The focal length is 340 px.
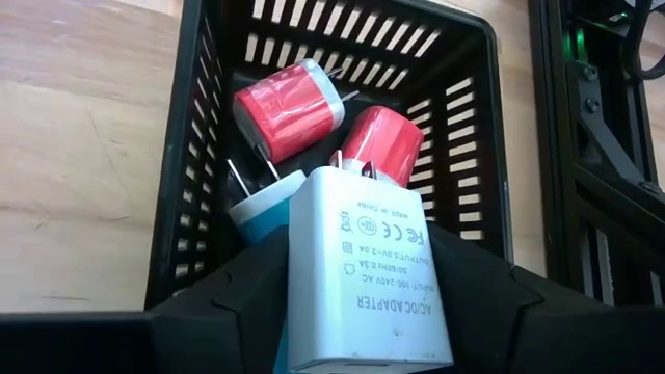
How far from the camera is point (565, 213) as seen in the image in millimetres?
186

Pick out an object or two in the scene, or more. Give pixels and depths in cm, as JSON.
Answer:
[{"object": "white adapter", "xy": [363, 271], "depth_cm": 8.2}, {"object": "black basket", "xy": [203, 135], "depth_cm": 11.0}]

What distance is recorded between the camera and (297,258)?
0.292ft

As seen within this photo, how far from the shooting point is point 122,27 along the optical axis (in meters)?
0.14

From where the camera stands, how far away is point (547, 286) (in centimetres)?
6.6

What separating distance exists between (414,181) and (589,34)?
0.16 meters

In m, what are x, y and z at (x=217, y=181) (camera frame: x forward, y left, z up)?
(0.135, 0.045, 0.002)

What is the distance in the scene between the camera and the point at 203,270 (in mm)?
119

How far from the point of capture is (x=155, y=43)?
0.468 feet

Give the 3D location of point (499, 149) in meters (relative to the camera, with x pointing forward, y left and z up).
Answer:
(0.124, -0.062, 0.013)

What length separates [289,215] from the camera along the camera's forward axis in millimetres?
107

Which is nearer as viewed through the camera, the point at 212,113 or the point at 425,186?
the point at 212,113

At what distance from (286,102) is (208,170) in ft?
0.12

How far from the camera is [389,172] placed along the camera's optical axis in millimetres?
133

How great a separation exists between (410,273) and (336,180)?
3.1cm

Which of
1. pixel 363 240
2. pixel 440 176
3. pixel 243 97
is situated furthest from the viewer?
pixel 440 176

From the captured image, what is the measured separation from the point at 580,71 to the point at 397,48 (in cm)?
12.9

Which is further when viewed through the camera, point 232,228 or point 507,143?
point 507,143
